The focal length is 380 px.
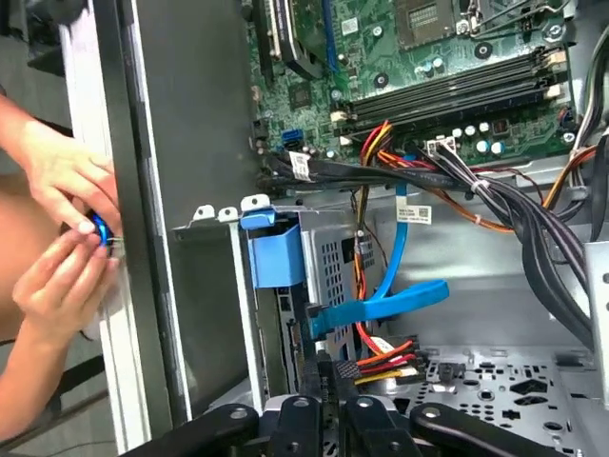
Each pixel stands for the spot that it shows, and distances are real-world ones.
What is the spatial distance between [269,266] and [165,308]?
0.068 meters

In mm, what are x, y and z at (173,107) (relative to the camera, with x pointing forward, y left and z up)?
(238, 81, 79)

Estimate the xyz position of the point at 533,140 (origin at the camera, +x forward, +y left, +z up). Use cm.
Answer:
(25.9, -16.0, 6.4)

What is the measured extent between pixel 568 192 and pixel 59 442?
246.2 cm

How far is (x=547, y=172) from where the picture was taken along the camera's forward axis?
260 millimetres

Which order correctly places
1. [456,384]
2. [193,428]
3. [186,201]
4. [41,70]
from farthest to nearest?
[41,70] → [456,384] → [186,201] → [193,428]

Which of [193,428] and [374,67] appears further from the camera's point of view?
[374,67]

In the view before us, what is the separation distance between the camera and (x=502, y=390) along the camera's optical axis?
0.787 feet

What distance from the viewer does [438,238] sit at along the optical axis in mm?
306

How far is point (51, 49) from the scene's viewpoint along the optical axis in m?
1.697

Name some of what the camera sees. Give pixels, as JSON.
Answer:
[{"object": "light blue flat cable", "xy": [386, 303]}]

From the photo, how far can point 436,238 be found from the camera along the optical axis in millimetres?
307

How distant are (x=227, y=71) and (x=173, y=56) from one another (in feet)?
0.264

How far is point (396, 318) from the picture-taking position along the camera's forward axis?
1.062 ft

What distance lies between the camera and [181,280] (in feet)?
0.728

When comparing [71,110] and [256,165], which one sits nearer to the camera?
[256,165]

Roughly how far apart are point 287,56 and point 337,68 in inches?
2.42

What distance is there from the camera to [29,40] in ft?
5.855
